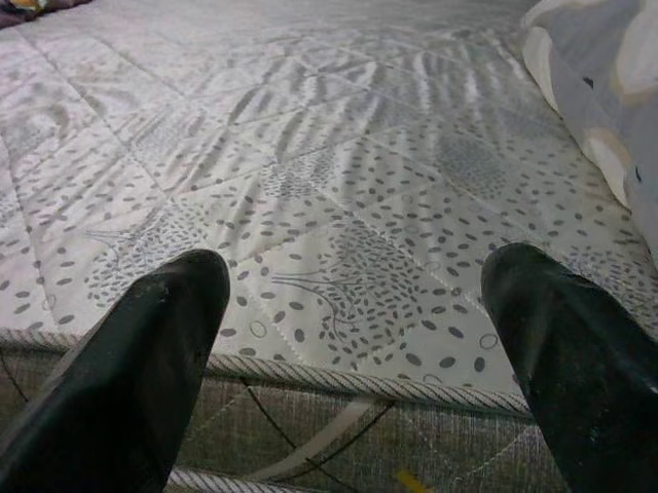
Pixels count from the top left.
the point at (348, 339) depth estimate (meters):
0.23
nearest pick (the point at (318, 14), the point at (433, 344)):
point at (433, 344)
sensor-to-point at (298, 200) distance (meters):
0.33
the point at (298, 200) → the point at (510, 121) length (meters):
0.28
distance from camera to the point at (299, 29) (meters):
0.78
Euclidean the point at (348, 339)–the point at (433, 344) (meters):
0.05
